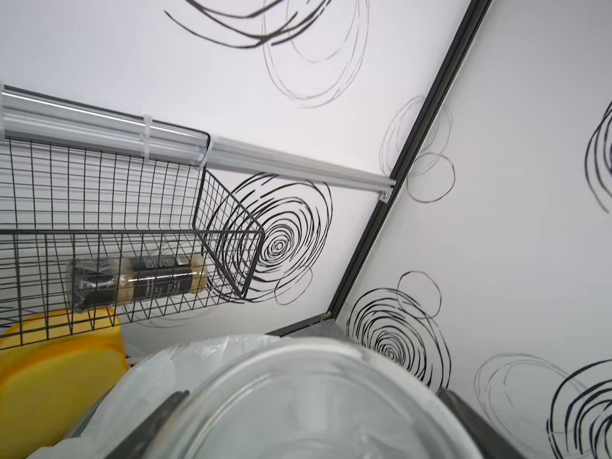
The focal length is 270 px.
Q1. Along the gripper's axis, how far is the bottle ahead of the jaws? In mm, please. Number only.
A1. 132

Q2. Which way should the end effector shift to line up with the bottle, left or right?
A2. left

